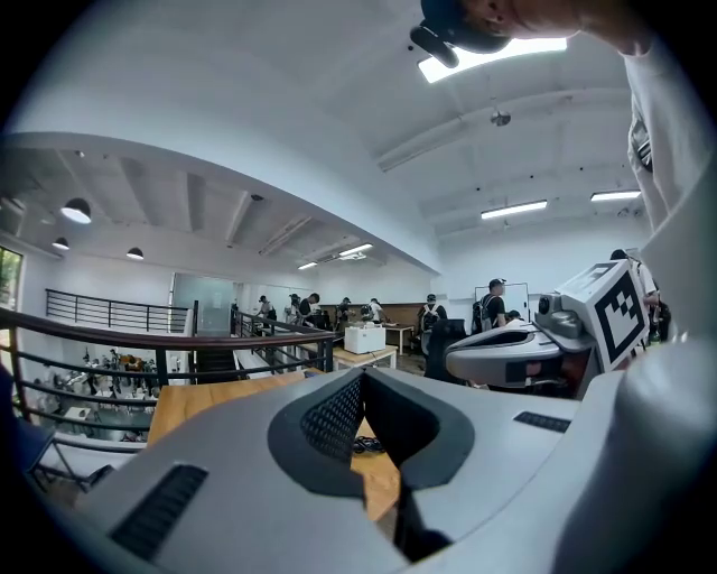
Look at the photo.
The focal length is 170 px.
* **distance between the surface at (318,255) and the surface at (335,146) (cm):** 416
* **estimated depth of the surface at (335,146) (cm):** 171
* **camera range to the surface at (318,255) (cm):** 567
* **the surface at (428,140) / the surface at (202,292) distance (cm):** 684
* **the surface at (408,264)–the surface at (337,205) distance (cm):** 365
* **depth to the surface at (428,140) (cm):** 183
